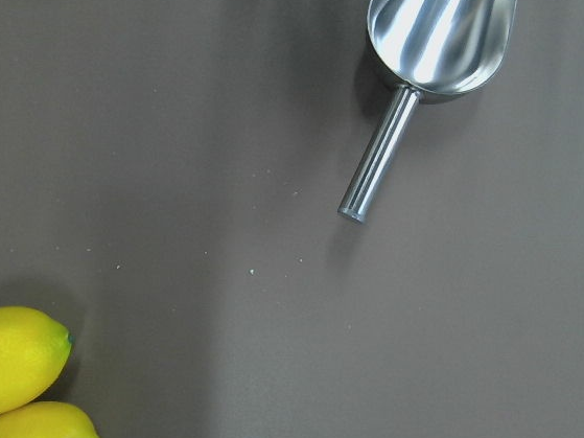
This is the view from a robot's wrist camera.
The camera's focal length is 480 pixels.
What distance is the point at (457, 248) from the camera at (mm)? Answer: 362 mm.
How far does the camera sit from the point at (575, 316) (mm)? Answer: 365 mm.
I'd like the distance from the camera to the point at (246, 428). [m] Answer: 0.358 m.
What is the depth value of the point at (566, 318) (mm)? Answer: 365 mm.
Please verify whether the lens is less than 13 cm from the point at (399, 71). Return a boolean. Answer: False
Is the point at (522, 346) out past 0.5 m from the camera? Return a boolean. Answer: False
